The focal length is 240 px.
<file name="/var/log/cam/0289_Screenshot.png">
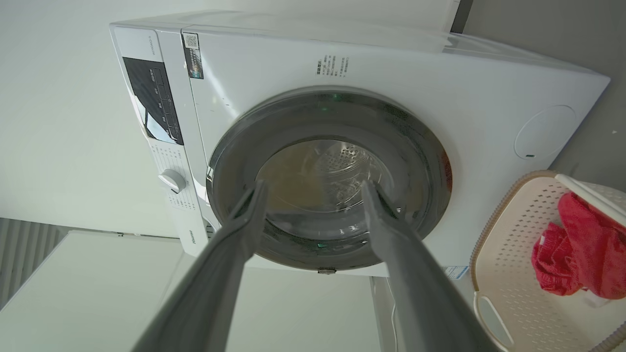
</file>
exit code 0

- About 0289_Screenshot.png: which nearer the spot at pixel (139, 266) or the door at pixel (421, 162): door at pixel (421, 162)
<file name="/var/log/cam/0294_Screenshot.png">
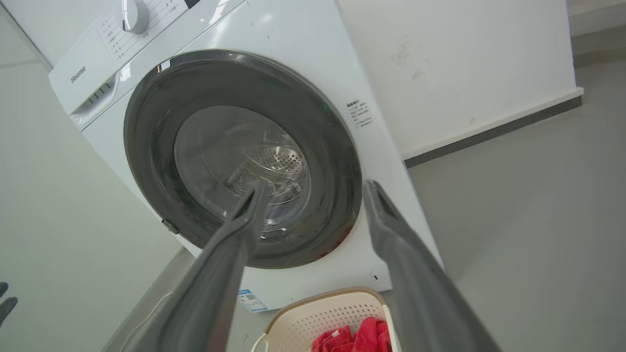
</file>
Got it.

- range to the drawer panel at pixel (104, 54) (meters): 0.434
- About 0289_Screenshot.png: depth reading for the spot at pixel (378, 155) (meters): 0.454
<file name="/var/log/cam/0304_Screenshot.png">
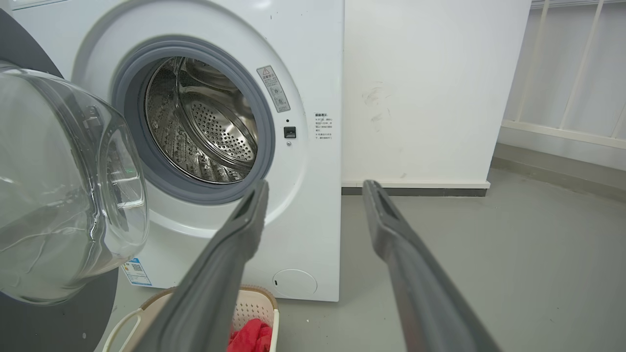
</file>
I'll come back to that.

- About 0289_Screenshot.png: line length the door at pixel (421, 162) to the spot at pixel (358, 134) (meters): 0.125
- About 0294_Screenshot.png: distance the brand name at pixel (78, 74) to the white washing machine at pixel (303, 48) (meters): 0.454
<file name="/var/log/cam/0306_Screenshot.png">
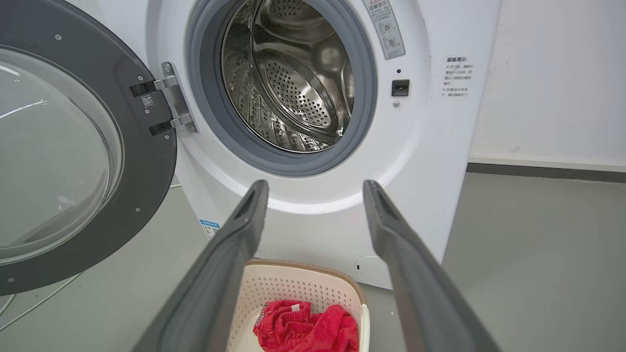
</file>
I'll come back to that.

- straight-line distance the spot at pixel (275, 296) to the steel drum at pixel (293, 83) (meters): 0.613
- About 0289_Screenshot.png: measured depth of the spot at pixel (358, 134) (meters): 0.408
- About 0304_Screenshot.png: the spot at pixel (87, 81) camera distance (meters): 0.463
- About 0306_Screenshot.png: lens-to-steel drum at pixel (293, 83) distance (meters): 0.770
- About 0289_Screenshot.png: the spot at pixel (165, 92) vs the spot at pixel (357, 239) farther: spot at pixel (357, 239)
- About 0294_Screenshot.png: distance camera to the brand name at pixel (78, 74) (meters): 0.461
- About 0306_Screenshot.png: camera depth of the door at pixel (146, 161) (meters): 0.447
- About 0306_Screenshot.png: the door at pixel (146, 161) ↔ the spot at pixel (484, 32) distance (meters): 0.545
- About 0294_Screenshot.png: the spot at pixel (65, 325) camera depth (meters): 0.897
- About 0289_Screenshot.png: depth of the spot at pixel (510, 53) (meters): 0.427
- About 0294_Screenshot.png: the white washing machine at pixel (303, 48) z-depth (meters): 0.371
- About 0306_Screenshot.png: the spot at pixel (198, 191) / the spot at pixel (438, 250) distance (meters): 0.544
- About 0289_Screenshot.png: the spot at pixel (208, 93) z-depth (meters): 0.405
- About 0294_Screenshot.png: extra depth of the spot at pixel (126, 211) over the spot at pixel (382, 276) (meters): 0.606
